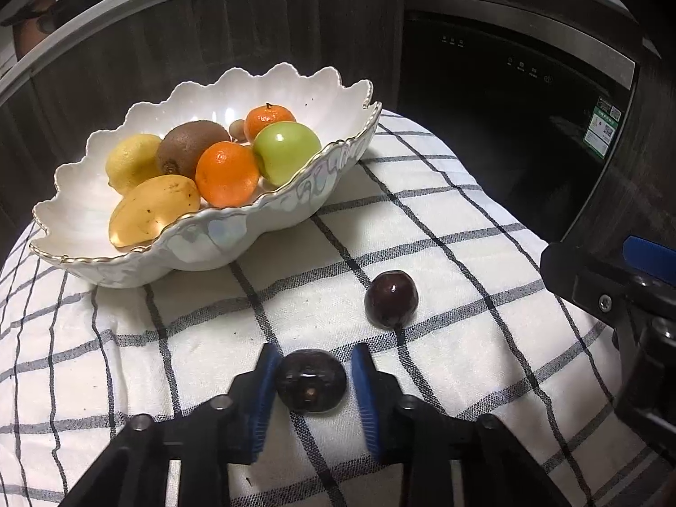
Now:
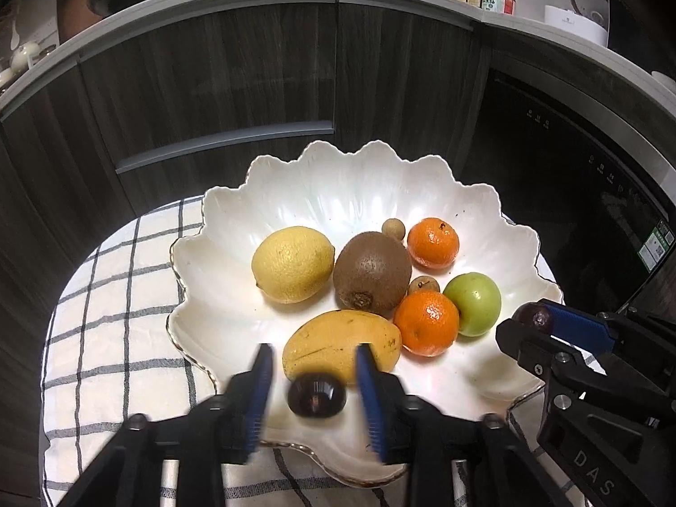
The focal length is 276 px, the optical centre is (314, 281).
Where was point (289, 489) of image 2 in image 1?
[98, 347]
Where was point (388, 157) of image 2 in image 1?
[242, 78]
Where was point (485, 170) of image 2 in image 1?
[416, 108]
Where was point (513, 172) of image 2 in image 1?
[441, 101]
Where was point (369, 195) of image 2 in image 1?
[229, 112]
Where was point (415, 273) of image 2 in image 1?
hidden
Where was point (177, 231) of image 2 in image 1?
hidden
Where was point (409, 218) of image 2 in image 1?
hidden
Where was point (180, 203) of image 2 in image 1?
hidden
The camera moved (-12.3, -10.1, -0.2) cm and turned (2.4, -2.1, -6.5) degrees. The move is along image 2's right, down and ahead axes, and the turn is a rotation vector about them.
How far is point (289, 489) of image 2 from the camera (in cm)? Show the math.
In image 1: (98, 347)
Lens distortion: too large to triangulate
Estimated depth ≈ 14.1 cm
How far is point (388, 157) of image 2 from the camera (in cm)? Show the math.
In image 1: (242, 78)
Lens distortion: too large to triangulate
Estimated depth ≈ 26.0 cm
